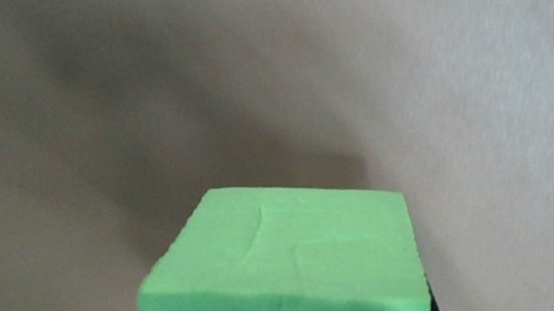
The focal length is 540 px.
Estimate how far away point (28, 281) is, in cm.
21.1
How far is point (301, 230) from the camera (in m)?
0.132
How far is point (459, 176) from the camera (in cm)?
19.9
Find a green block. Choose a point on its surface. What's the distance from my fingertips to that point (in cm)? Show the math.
Where the fingertips would meet: at (305, 292), depth ≈ 16.4 cm
Green block: at (283, 308), depth ≈ 10.3 cm
Ahead = object depth - fingertip depth = 10.3 - 16.4 = -6.1 cm
Right of the fingertips ≈ 0.0 cm
Down from the fingertips ≈ -1.9 cm
Total distance = √(ahead² + right² + down²) = √((-6.1)² + 0.0² + (-1.9)²) = 6.4 cm
